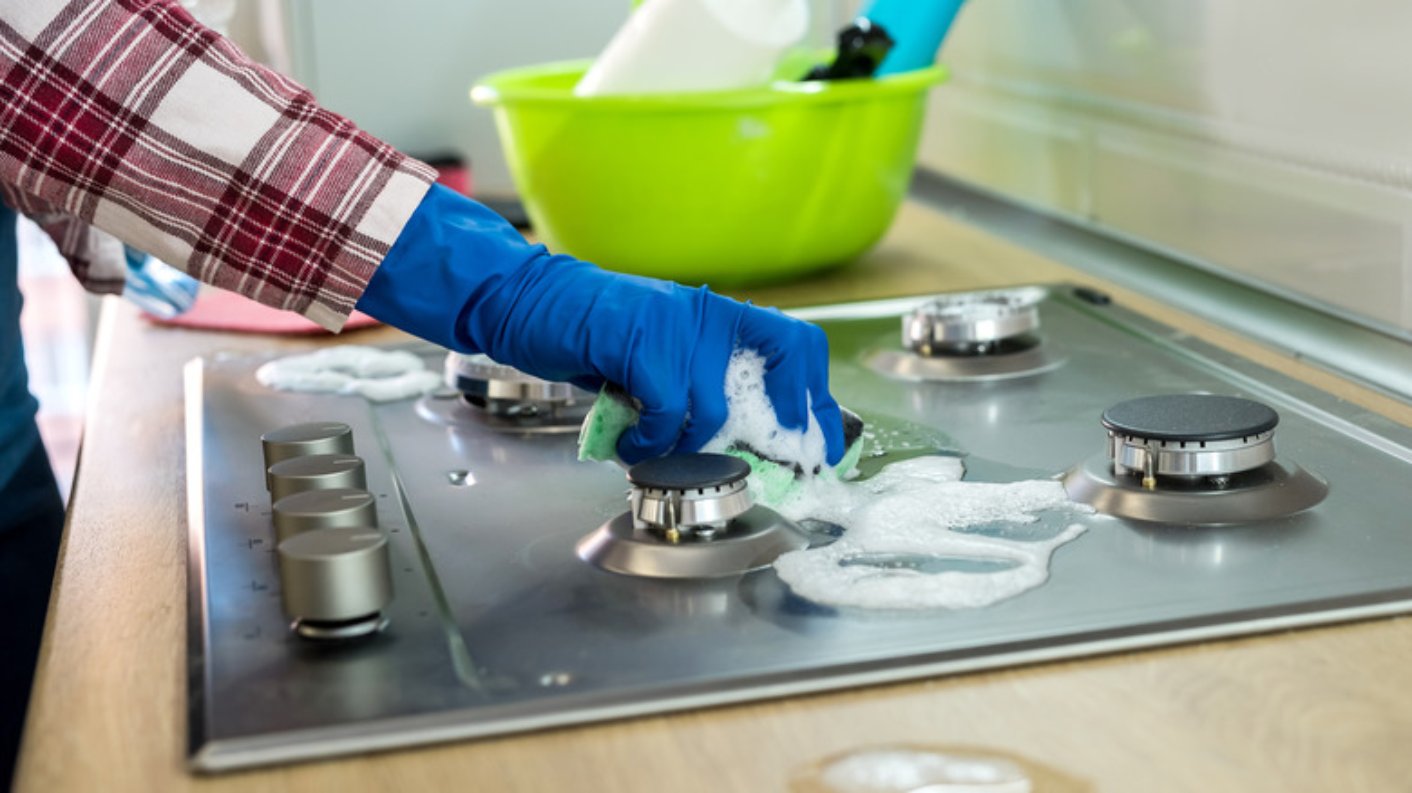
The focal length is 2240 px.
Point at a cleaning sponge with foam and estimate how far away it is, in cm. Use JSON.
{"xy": [735, 433], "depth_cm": 102.5}
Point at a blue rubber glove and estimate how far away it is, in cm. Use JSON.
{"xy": [594, 326], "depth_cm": 100.3}
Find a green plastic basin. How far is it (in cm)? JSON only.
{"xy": [710, 171], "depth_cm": 136.5}
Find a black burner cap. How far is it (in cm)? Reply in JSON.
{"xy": [1190, 417], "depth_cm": 98.0}
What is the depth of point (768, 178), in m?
1.373
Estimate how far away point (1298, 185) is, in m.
1.239
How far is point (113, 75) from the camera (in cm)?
96.3
